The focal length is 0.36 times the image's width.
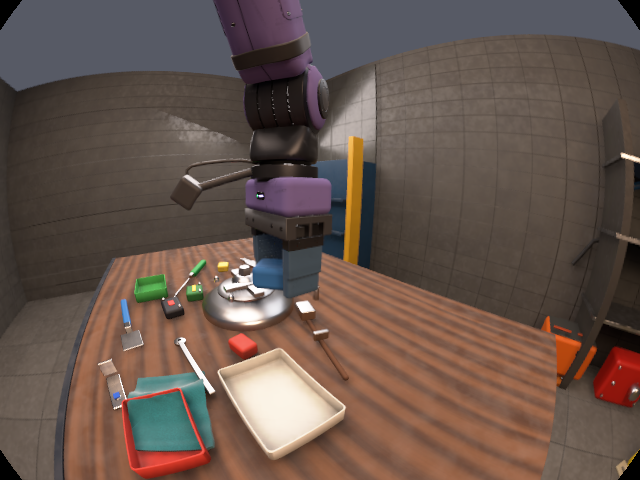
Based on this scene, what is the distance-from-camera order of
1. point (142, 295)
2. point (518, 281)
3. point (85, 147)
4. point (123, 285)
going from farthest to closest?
point (85, 147) → point (518, 281) → point (123, 285) → point (142, 295)

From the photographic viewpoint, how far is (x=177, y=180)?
7.603ft

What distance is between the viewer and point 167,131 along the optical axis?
2.08 meters

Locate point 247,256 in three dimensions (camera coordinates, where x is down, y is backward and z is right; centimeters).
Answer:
(7.6, -102.2, -33.3)

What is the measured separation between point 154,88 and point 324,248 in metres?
2.84

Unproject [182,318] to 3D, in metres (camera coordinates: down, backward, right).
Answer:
(0.203, -0.500, -0.356)

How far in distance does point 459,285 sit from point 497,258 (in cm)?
43.2

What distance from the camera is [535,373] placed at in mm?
272

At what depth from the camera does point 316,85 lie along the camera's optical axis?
18.0 cm

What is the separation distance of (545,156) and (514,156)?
26.9 cm

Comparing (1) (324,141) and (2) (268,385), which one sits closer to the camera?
(2) (268,385)

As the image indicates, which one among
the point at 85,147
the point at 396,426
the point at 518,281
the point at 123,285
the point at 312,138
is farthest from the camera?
the point at 85,147

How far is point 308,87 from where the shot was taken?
17.3cm

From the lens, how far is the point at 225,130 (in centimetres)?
254.7

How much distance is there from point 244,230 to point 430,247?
2.33 m

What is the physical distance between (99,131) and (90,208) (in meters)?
0.88

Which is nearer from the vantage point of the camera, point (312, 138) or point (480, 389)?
point (312, 138)

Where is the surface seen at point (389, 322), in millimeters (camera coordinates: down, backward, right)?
(208, -539, 175)

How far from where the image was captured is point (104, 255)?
1853mm

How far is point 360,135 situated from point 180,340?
2.52 metres

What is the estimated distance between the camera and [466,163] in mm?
1573

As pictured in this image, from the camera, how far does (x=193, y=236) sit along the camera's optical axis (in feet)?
8.50

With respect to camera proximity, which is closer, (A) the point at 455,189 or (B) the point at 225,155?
(A) the point at 455,189
